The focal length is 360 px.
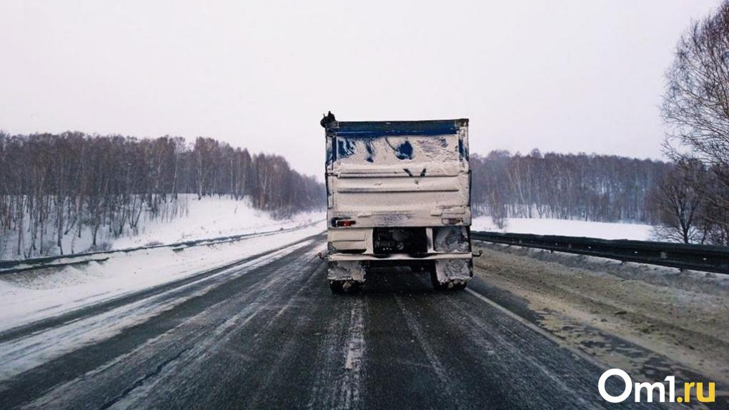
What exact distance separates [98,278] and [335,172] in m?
8.01

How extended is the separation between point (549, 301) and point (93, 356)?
6209 mm

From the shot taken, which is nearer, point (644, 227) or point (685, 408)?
point (685, 408)

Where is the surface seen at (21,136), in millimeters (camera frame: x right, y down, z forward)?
(-48653, -9670, 50875)

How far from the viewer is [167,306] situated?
5.98 meters

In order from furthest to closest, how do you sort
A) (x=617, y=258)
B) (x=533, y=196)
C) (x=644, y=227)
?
1. (x=533, y=196)
2. (x=644, y=227)
3. (x=617, y=258)

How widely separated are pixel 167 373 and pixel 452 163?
517cm

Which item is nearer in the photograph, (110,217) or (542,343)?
(542,343)

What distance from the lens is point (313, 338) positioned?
410 centimetres

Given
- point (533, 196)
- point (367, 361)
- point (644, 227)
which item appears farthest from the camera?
point (533, 196)

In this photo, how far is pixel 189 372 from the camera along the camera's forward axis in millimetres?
3148

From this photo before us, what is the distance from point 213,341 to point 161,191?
6348cm

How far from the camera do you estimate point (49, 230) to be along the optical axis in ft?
137

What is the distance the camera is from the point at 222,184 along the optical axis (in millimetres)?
78250

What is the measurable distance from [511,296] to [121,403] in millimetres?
5763

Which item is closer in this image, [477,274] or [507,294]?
[507,294]

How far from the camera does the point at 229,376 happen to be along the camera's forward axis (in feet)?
10.0

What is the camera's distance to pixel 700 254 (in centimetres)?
637

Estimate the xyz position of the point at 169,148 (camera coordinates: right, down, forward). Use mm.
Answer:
(-32761, -9558, 60406)

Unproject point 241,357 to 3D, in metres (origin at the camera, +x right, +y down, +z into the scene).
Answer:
(-1.21, 1.51, 3.55)

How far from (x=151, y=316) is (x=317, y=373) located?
3580 mm

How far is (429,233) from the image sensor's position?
20.6 ft

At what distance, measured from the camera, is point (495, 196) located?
6381 centimetres
